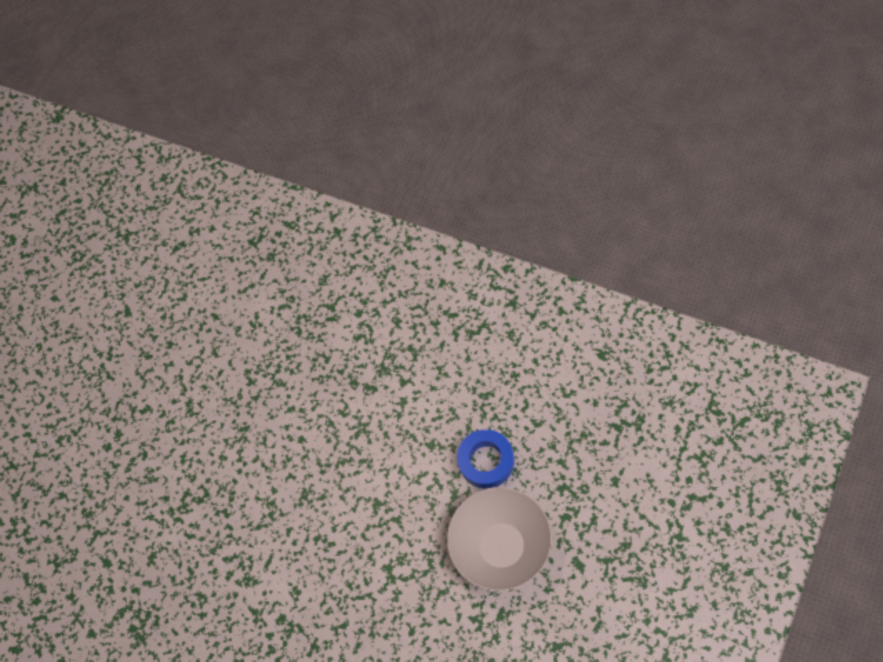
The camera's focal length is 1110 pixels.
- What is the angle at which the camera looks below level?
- 65 degrees
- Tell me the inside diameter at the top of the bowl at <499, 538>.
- 10 centimetres
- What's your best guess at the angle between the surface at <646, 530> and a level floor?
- 0 degrees
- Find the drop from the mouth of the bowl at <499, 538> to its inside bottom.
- 3 centimetres
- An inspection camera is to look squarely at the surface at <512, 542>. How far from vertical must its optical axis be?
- 0 degrees
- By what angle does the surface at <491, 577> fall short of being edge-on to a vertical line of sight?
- 42 degrees
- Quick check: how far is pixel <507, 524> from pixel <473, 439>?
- 9 centimetres
